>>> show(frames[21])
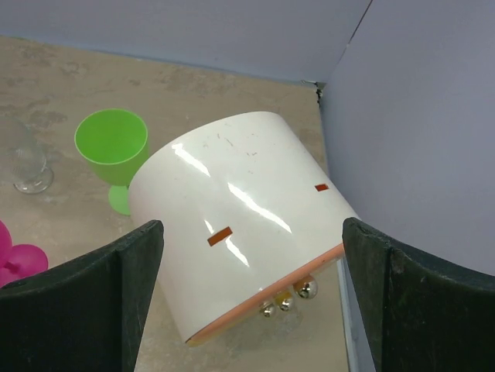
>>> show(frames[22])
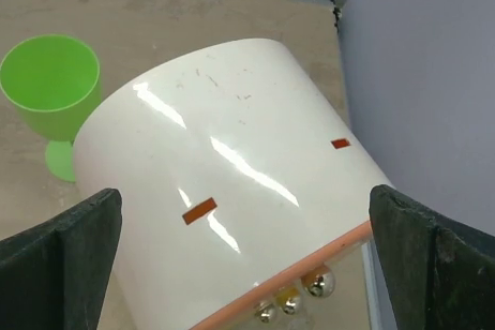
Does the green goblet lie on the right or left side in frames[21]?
left
